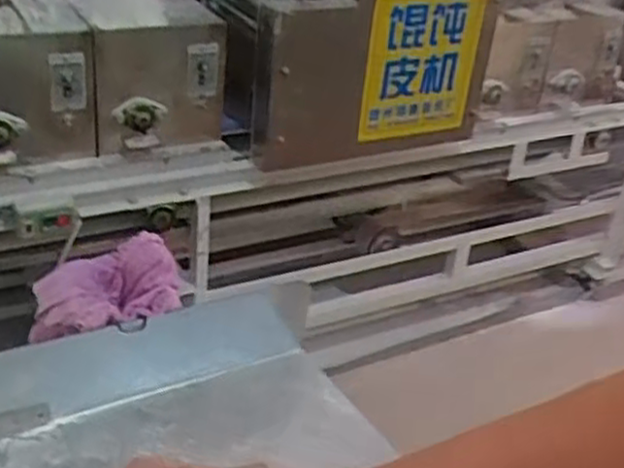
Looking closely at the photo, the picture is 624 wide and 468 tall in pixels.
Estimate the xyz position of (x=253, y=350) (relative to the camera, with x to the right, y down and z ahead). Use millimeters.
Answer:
(-63, 124, 830)

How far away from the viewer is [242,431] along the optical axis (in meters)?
0.728

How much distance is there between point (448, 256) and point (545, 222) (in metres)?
0.417

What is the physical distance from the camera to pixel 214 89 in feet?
4.844

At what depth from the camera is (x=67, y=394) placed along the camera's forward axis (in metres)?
0.704

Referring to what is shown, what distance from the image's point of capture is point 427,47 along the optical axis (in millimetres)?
1686

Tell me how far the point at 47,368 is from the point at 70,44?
71.3 cm

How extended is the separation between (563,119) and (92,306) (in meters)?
1.932

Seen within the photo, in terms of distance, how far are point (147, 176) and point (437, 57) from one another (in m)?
0.720

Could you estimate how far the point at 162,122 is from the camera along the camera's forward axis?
144.8 cm

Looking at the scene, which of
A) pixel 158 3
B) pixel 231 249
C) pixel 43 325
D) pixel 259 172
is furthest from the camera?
pixel 231 249

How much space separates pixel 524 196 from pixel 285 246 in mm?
771

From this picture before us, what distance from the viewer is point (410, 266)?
2.235 meters

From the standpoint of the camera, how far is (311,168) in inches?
69.45

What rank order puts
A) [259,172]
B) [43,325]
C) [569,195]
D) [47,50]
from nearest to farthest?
[43,325] < [47,50] < [259,172] < [569,195]

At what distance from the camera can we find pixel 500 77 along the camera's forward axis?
2.020 meters

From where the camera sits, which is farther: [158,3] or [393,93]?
[393,93]

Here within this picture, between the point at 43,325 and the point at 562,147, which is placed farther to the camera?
the point at 562,147

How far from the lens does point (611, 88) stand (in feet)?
7.950

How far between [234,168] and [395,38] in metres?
0.421

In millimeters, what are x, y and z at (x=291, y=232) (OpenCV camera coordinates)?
(-62, -5, 2334)

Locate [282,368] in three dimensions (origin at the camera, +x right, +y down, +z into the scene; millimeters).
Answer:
(-31, 141, 814)

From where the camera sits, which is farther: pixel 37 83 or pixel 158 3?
pixel 158 3
